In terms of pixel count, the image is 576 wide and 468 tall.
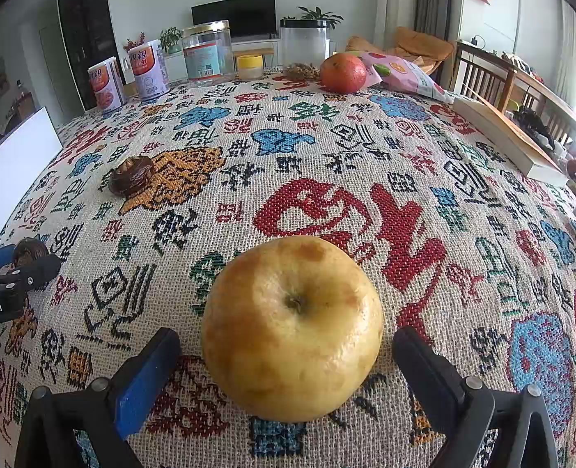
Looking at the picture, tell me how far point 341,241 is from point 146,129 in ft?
0.941

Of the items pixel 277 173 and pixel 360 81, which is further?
pixel 360 81

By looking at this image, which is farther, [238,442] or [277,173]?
[277,173]

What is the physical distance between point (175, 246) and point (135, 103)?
1.453ft

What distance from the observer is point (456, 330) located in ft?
0.342

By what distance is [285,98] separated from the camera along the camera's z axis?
1.017ft

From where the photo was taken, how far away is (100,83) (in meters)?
0.333

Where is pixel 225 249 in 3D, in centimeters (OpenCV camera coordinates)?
(-3.6, 0.9, 14.3)

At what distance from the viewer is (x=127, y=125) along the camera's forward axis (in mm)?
308

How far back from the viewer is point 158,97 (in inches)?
15.16

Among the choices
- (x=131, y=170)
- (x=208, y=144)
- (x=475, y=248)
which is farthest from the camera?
(x=208, y=144)

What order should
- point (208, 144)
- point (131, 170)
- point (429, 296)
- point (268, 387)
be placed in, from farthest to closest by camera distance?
point (208, 144) > point (131, 170) > point (429, 296) > point (268, 387)

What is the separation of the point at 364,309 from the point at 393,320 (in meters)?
0.052

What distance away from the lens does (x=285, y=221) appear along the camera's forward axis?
0.513 feet

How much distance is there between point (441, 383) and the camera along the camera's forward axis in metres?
0.060

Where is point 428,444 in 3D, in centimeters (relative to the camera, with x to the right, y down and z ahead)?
(6.3, 9.0, 6.8)

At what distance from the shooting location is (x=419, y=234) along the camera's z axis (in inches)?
5.79

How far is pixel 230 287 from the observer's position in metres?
0.075

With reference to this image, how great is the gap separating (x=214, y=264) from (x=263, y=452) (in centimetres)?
9.9

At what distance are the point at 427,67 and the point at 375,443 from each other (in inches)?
74.76

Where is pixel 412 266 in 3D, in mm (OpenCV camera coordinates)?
(72, 18, 132)

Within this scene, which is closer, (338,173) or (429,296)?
(429,296)

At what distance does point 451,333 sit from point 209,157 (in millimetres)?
225
